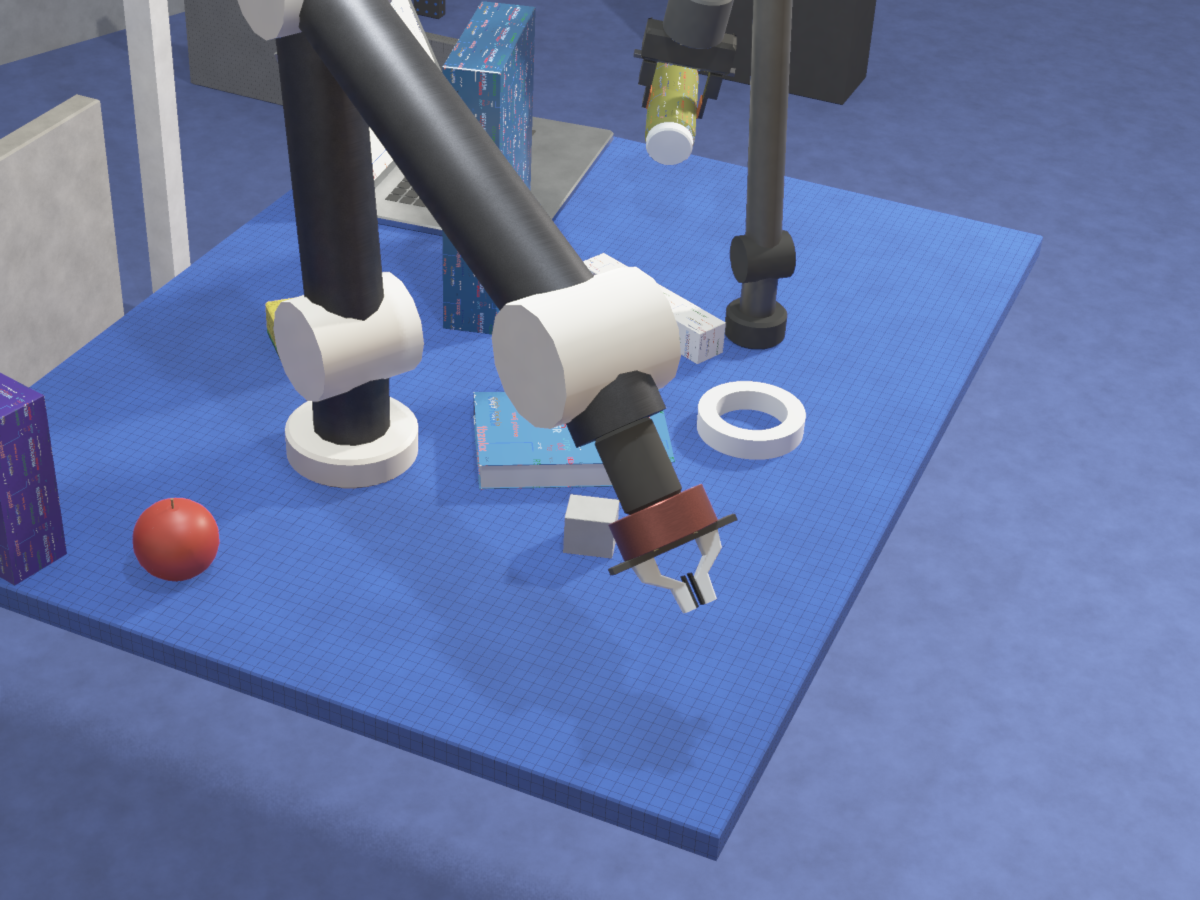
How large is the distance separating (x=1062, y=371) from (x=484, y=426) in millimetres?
2231

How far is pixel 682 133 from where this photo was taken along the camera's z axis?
7.390ft

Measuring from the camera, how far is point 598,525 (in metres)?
1.793

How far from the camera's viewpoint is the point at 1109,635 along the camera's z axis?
10.491 ft

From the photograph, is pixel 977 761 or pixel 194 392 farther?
pixel 977 761

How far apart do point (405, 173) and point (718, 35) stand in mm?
744

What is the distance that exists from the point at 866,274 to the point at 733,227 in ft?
0.621

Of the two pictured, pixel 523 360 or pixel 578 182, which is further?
pixel 578 182

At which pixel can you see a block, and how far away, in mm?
(590, 526), 1795 mm

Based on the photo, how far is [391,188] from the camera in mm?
2402

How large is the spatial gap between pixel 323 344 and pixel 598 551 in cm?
32.7

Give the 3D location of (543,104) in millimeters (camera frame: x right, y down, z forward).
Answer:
(-145, -885, 4852)

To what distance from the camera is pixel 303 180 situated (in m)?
1.749

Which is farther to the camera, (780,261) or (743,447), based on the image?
(780,261)

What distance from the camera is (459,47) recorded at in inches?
79.18

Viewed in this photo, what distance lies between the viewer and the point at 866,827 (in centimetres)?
280.4

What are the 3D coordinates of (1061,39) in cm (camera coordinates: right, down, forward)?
(130.9, -116.4, 537.3)

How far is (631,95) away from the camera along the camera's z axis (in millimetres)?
4923
